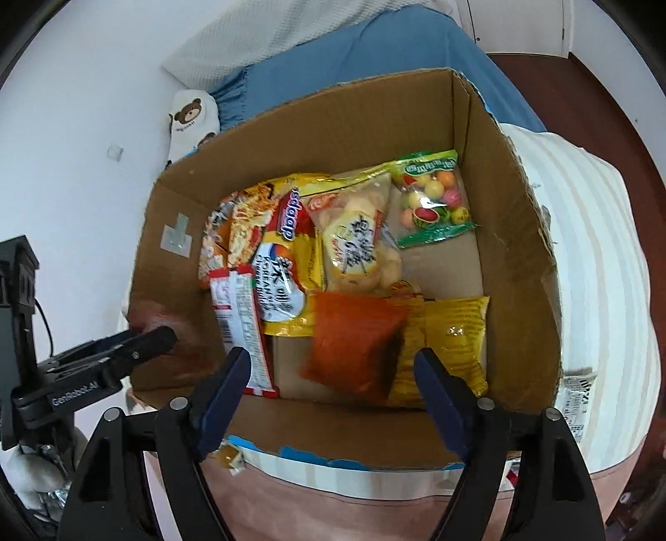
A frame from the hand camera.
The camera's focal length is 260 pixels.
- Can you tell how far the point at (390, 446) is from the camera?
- 119 mm
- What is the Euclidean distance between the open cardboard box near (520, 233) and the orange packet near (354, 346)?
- 130 mm
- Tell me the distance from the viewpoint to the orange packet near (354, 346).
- 177 mm
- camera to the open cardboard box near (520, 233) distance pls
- 106 mm
